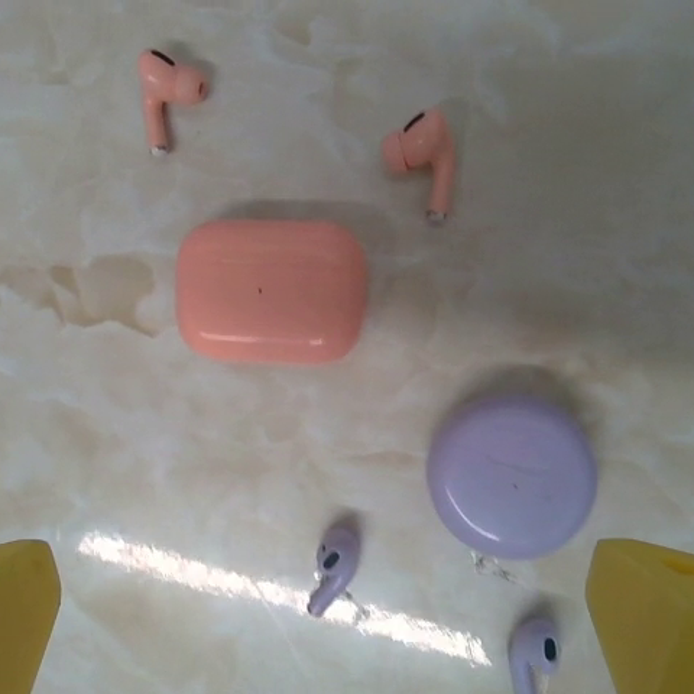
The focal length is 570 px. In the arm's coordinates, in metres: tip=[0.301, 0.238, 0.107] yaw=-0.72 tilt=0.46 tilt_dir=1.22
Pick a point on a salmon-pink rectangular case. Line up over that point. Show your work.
Salmon-pink rectangular case: pixel (271, 289)
Going straight down, the gripper lands at: (372, 453)
Offset right in the image ≈ -0.028 m
Offset up in the image ≈ 0.053 m
Image right, in the arm's axes = (cos(yaw), sin(yaw)) = (cos(-0.72), sin(-0.72)) = (0.752, -0.659)
Image up, in the arm's axes = (-sin(yaw), cos(yaw)) = (0.659, 0.752)
Move = offset right * image right + offset up * image up = -0.028 * (0.752, -0.659) + 0.053 * (0.659, 0.752) = (0.014, 0.058) m
Goal = tip + move = (0.301, 0.238) + (0.014, 0.058) = (0.315, 0.296) m
Length of the move = sqrt(0.014^2 + 0.058^2) = 0.060 m
Lined up to begin with (within 0.02 m)? 0.060 >= 0.02, so no
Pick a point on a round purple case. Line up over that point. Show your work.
Round purple case: pixel (511, 476)
Going straight down, the gripper lands at: (372, 453)
Offset right in the image ≈ 0.042 m
Offset up in the image ≈ -0.002 m
Image right, in the arm's axes = (cos(yaw), sin(yaw)) = (cos(-0.72), sin(-0.72)) = (0.752, -0.659)
Image up, in the arm's axes = (-sin(yaw), cos(yaw)) = (0.659, 0.752)
Move = offset right * image right + offset up * image up = 0.042 * (0.752, -0.659) + (-0.002) * (0.659, 0.752) = (0.030, -0.029) m
Goal = tip + move = (0.301, 0.238) + (0.030, -0.029) = (0.331, 0.209) m
Length of the move = sqrt(0.030^2 + (-0.029)^2) = 0.042 m
Lined up to begin with (within 0.02 m)? 0.042 >= 0.02, so no
